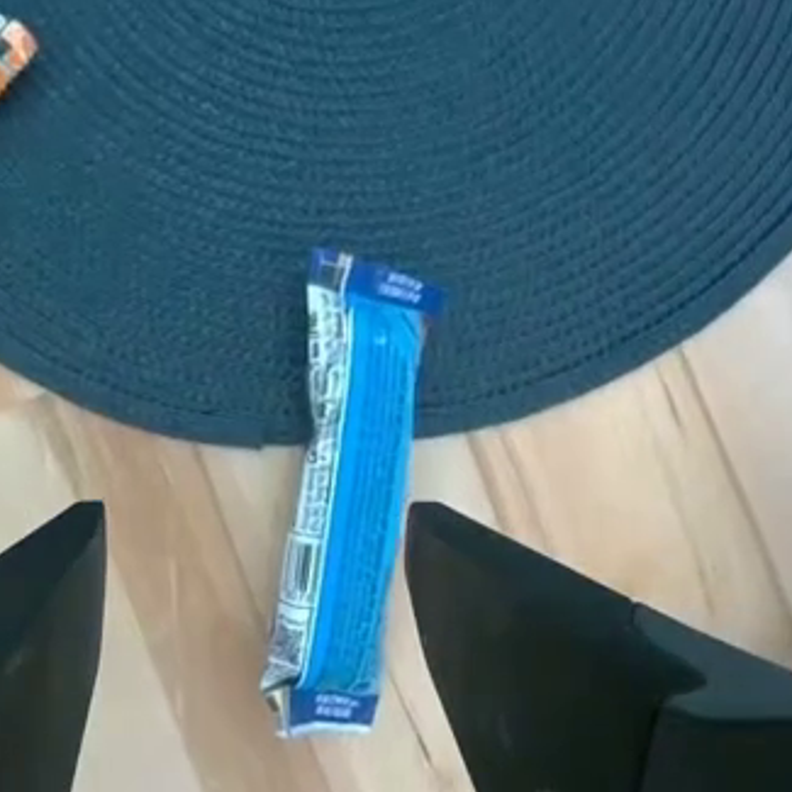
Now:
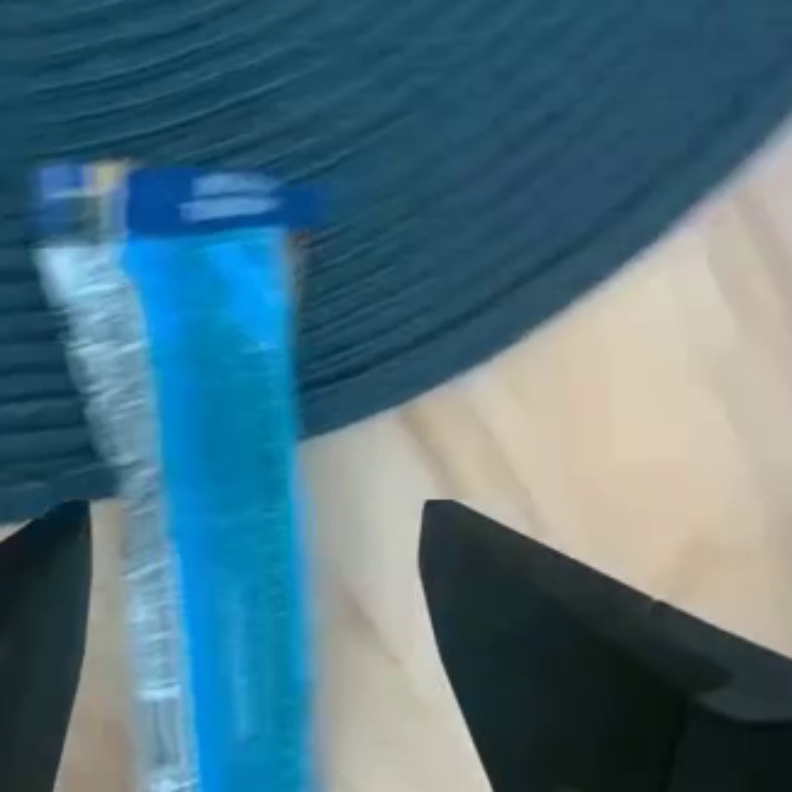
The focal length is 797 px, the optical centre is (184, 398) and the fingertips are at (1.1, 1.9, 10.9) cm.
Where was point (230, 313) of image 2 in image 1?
[391, 347]
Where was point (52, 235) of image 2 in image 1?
[315, 279]
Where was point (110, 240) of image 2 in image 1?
[341, 290]
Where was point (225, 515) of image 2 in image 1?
[364, 478]
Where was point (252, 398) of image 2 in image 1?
[393, 403]
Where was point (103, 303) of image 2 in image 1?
[341, 314]
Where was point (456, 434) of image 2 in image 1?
[497, 458]
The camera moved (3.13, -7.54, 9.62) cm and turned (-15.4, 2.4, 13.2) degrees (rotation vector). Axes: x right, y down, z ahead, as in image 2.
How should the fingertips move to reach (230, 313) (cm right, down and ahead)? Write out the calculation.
Match in image 1: (391, 347)
Lens distortion: small
Without the rotation = (391, 347) rotated by (15.4, -2.4, -13.2) degrees = (324, 80)
Disparity in y = 80 - 313 = -233 px
Pixels from centre = 80 - 398 = -318 px
Depth = (focal length * move down - pixels from centre * move ahead) / disparity = (797 * (-7.54) - (-318) * 9.62) / (-233) = (-6009.38 - (-3059.16)) / (-233) = -2950.22 / (-233) = 12.7 cm
Right of the camera = (x - centre x) * depth / focal length = (230 - 184) * 12.7 / 797 = 0.7 cm
Down from the camera = (y - centre y) * depth / focal length = (313 - 398) * 12.7 / 797 = -1.4 cm
From the fingertips = (right, down, depth) - fingertips = (0.7, -1.4, 12.7) - (1.1, 1.9, 10.9) = (-0.4, -3.3, 1.8) cm
Would the fingertips close on that exact spot? no
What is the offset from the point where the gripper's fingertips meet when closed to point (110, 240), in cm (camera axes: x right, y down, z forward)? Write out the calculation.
Match in image 1: (341, 290)
Lens distortion: small
Without the rotation = (341, 290) rotated by (15.4, -2.4, -13.2) degrees = (261, 28)
Disparity in y = 28 - 240 = -212 px
Pixels from centre = 28 - 398 = -370 px
Depth = (focal length * move down - pixels from centre * move ahead) / disparity = (797 * (-7.54) - (-370) * 9.62) / (-212) = (-6009.38 - (-3559.4)) / (-212) = -2449.98 / (-212) = 11.6 cm
Right of the camera = (x - centre x) * depth / focal length = (110 - 184) * 11.6 / 797 = -1.1 cm
Down from the camera = (y - centre y) * depth / focal length = (240 - 398) * 11.6 / 797 = -2.3 cm
From the fingertips = (right, down, depth) - fingertips = (-1.1, -2.3, 11.6) - (1.1, 1.9, 10.9) = (-2.2, -4.2, 0.7) cm
Would the fingertips close on that exact spot? no
